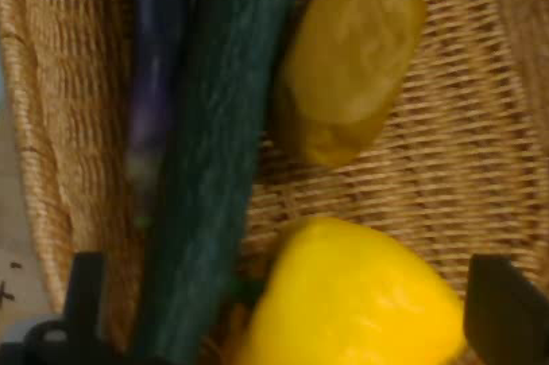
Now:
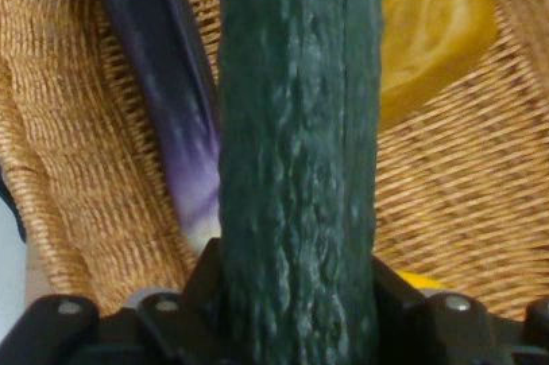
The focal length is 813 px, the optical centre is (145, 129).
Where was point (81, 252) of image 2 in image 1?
[53, 145]
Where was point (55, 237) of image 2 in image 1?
[35, 115]
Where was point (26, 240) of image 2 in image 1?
out of view
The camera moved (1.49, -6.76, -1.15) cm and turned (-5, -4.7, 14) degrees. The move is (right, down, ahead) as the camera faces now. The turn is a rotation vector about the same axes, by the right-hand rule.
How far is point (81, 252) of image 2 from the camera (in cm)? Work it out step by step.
In image 1: (53, 145)
Lens distortion: small
With the camera's turn undone = (53, 145) rotated by (5, 4.7, -14) degrees = (117, 88)
Parallax in y = 88 - 252 = -164 px
Pixels from centre = 88 - 129 = -41 px
Depth = (focal length · move down - pixels from centre · move ahead) / parallax = (813 · (-6.76) - (-41) · (-1.15)) / (-164) = (-5495.88 - 47.15) / (-164) = -5543.03 / (-164) = 33.8 cm
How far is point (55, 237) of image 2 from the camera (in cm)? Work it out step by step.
In image 1: (35, 115)
Lens distortion: small
With the camera's turn undone = (35, 115) rotated by (5, 4.7, -14) degrees = (93, 64)
Parallax in y = 64 - 237 = -173 px
Pixels from centre = 64 - 129 = -65 px
Depth = (focal length · move down - pixels from centre · move ahead) / parallax = (813 · (-6.76) - (-65) · (-1.15)) / (-173) = (-5495.88 - 74.75) / (-173) = -5570.63 / (-173) = 32.2 cm
